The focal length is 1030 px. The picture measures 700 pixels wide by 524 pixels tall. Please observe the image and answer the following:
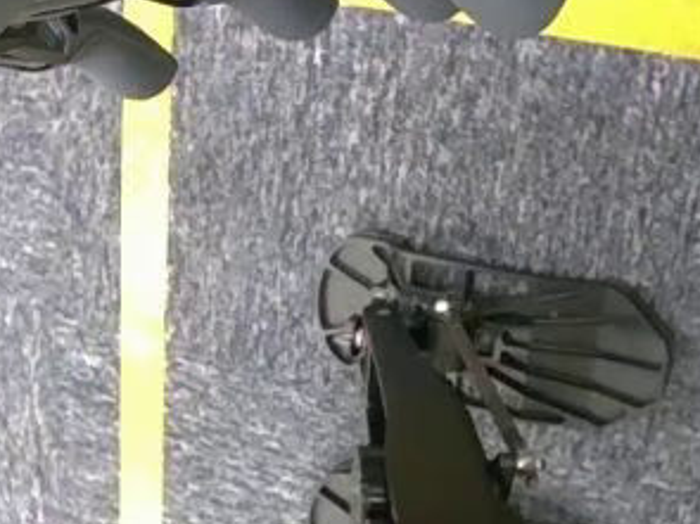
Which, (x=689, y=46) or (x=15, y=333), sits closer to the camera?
(x=689, y=46)

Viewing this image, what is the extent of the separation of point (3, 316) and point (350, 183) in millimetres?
249

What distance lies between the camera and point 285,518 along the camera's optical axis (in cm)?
57.3

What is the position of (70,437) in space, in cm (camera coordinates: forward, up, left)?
(61.9, -10.8, 17.2)

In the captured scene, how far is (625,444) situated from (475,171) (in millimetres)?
145

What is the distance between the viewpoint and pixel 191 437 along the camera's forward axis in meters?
0.583

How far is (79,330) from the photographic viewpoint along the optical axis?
0.591 metres

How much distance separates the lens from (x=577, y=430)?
48.8 centimetres

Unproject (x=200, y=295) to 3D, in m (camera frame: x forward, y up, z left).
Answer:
(0.552, -0.018, 0.082)

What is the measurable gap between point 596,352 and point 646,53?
13.3 centimetres

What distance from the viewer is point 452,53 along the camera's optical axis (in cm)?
46.3

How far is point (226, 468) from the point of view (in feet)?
1.901

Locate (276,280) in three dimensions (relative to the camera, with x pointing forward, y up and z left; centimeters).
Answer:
(53.0, -1.0, 3.9)

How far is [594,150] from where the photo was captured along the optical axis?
450 mm

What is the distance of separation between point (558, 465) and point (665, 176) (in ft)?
0.491

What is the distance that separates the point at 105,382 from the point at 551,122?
302 mm

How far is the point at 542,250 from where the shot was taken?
47.1cm

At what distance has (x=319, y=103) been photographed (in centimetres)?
49.4

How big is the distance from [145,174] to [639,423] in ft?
0.913
